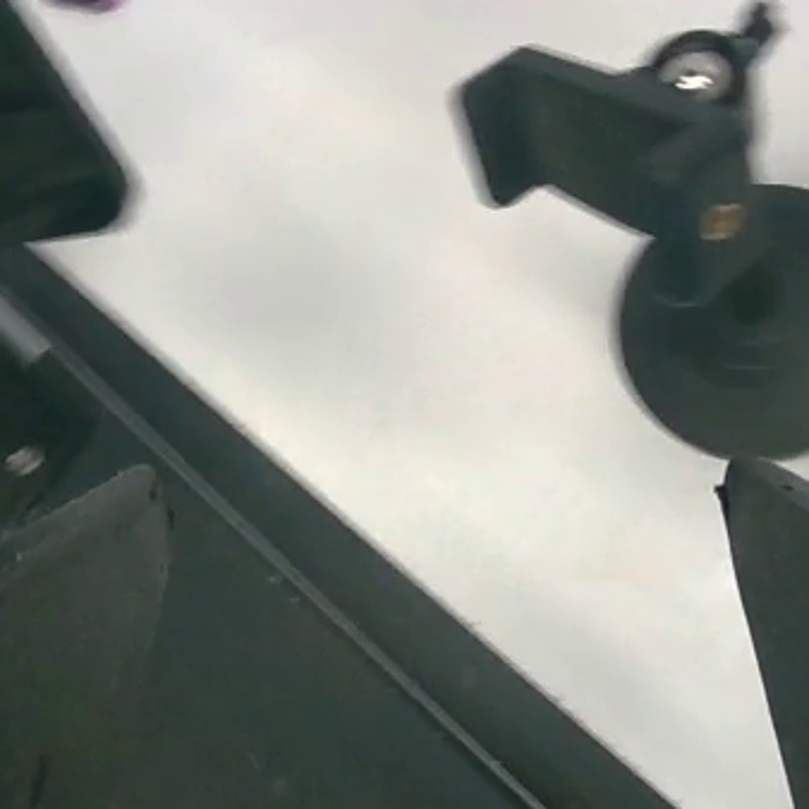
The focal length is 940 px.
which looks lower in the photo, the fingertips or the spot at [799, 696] In the photo, the spot at [799, 696] appears lower than the fingertips.
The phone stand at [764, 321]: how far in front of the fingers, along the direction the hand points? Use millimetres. Roughly 158 millimetres.
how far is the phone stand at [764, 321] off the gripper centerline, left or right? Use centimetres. 11.9 centimetres to the right, roughly.
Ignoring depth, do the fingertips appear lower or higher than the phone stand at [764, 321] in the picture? The fingertips are lower in the picture.
